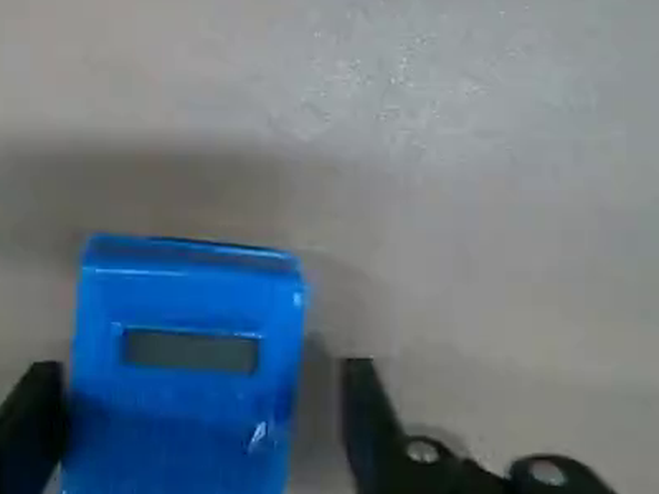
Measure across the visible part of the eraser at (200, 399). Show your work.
Physical size ≈ 4.8 cm
Edge pixels: (70, 387), (290, 408)
Apparent size = √((290 − 70)² + (408 − 387)²) = 221 px
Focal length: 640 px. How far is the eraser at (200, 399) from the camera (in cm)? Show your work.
Depth = focal length × physical size ÷ apparent size = 640 × 4.8 ÷ 221 = 13.9 cm
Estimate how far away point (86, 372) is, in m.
0.14
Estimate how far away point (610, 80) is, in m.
0.17
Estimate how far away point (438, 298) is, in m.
0.17
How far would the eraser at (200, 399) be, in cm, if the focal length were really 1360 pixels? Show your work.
Depth = focal length × physical size ÷ apparent size = 1360 × 4.8 ÷ 221 = 29.5 cm
